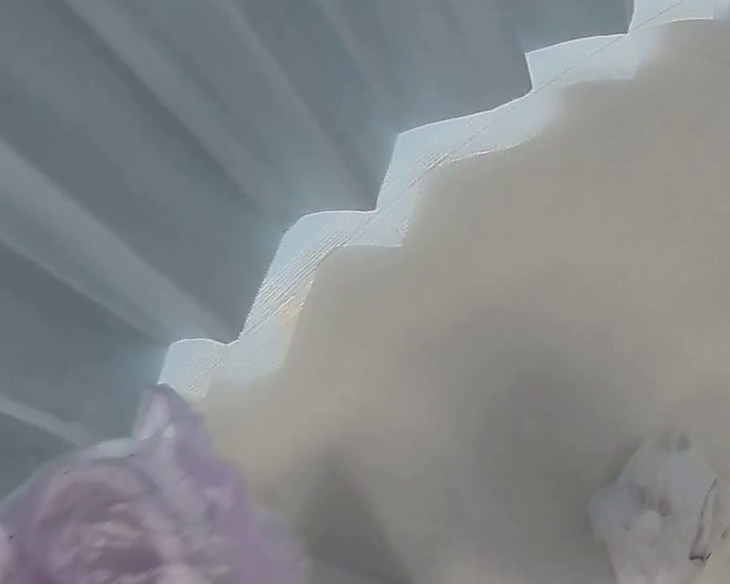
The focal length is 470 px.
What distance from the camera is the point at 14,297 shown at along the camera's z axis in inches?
17.78

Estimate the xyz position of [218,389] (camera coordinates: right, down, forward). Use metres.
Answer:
(-0.180, 0.111, 0.570)

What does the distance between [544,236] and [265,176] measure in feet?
1.001

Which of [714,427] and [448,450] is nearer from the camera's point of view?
[714,427]

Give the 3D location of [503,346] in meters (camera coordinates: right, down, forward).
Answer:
(0.117, 0.042, 0.397)

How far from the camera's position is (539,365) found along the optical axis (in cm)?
36.9

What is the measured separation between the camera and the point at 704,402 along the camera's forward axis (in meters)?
0.281

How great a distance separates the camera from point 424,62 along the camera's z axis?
530mm

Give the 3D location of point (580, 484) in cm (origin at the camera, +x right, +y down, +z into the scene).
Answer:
(15.2, 12.8, 29.3)

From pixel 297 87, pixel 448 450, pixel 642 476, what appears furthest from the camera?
pixel 297 87

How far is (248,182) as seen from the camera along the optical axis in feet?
1.819

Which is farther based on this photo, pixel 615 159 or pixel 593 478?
pixel 615 159

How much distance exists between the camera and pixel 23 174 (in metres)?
0.374

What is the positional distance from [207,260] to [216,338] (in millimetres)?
90

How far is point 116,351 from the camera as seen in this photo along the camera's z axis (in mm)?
542

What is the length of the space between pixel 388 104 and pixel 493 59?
0.128 m

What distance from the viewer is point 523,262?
1.447 feet

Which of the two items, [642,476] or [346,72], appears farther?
[346,72]

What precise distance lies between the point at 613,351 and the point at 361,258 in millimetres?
306

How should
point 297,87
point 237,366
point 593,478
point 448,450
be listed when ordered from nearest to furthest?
point 593,478 < point 448,450 < point 297,87 < point 237,366

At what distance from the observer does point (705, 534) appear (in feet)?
0.568

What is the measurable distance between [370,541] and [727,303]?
34.7cm

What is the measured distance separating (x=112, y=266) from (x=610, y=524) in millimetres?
493
